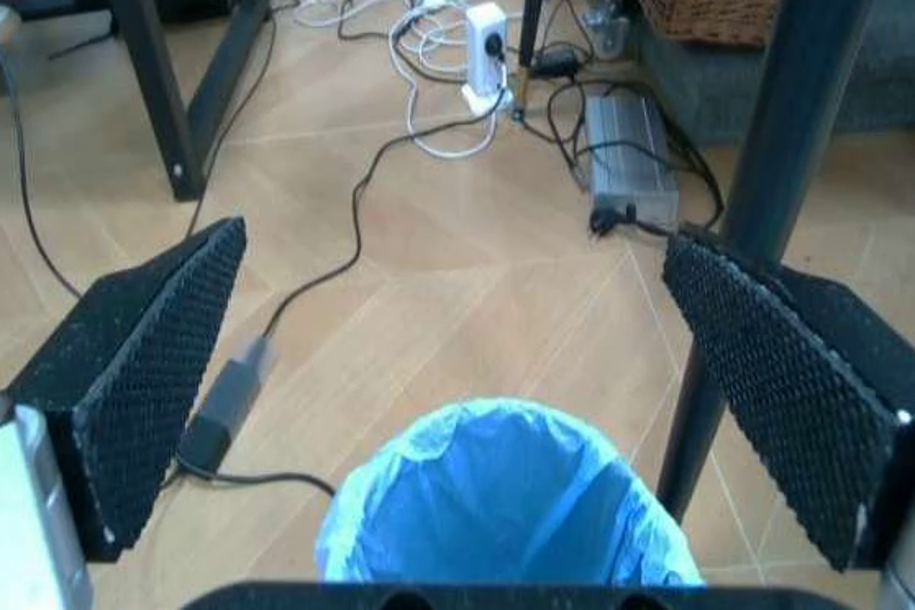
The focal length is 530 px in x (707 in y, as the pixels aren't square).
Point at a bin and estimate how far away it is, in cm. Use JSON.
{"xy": [509, 512], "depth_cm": 47.0}
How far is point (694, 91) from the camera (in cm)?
102.3
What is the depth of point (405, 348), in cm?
80.8
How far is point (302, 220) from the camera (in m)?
1.021
